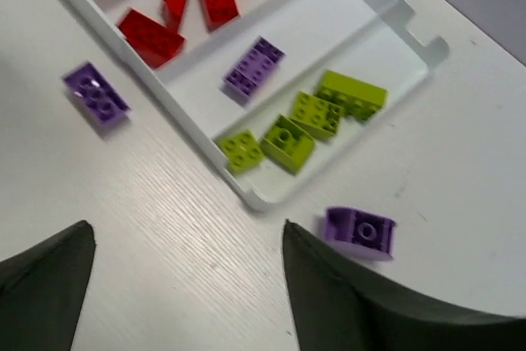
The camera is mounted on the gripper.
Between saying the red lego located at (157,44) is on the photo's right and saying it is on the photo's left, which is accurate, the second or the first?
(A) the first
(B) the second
B

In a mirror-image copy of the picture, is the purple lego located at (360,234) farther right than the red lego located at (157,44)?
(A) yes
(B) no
B

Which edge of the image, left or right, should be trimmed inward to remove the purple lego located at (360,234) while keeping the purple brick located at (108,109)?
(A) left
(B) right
B

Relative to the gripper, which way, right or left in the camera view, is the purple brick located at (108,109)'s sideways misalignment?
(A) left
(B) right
A

